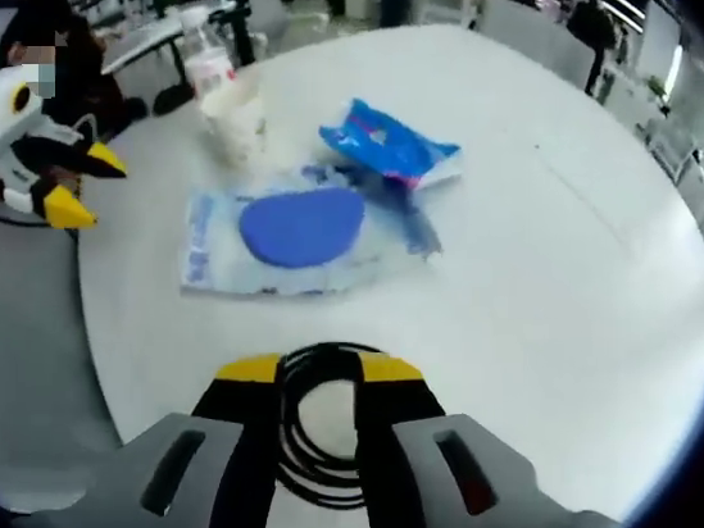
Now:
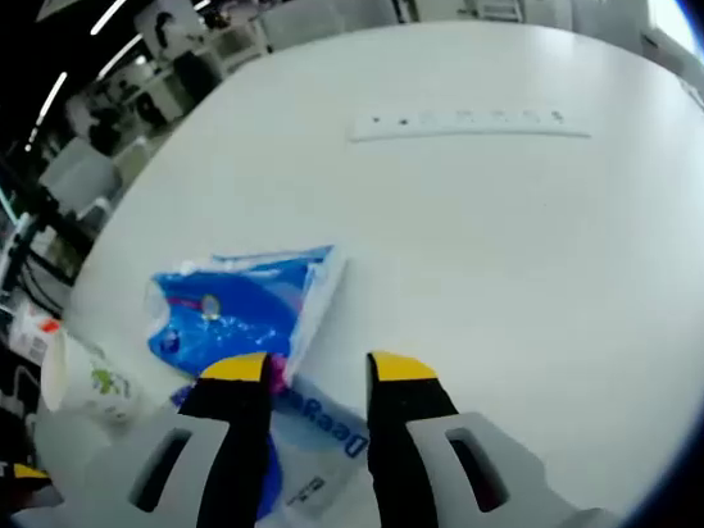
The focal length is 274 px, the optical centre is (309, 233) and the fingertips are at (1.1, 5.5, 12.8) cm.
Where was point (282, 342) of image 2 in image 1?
[417, 172]
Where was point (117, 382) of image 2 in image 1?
[265, 137]
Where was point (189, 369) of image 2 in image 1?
[344, 154]
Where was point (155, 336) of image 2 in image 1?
[328, 127]
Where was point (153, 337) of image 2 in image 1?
[326, 127]
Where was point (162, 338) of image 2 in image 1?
[332, 131]
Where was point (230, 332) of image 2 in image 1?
[384, 152]
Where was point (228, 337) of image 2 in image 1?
[382, 153]
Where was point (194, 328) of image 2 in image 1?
[361, 138]
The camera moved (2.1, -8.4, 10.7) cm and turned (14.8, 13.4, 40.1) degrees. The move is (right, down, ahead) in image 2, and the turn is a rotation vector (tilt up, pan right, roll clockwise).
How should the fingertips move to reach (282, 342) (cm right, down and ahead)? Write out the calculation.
Same point in image 1: (417, 172)
Lens distortion: too large to triangulate
Depth ~ 13.8 cm
Right of the camera ~ -1.4 cm
Down from the camera ~ 5.9 cm
Offset = (right, down, depth) - fingertips = (-1.4, 5.9, 13.8) - (1.1, 5.5, 12.8) = (-2.5, 0.4, 1.0) cm
Between the fingers? maybe
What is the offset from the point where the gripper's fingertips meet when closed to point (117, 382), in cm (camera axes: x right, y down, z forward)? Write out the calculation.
Same point in image 1: (265, 137)
Lens distortion: too large to triangulate
Depth ~ 15.9 cm
Right of the camera ~ -15.9 cm
Down from the camera ~ 12.4 cm
Offset = (right, down, depth) - fingertips = (-15.9, 12.4, 15.9) - (1.1, 5.5, 12.8) = (-17.0, 6.9, 3.1) cm
Between the fingers? no
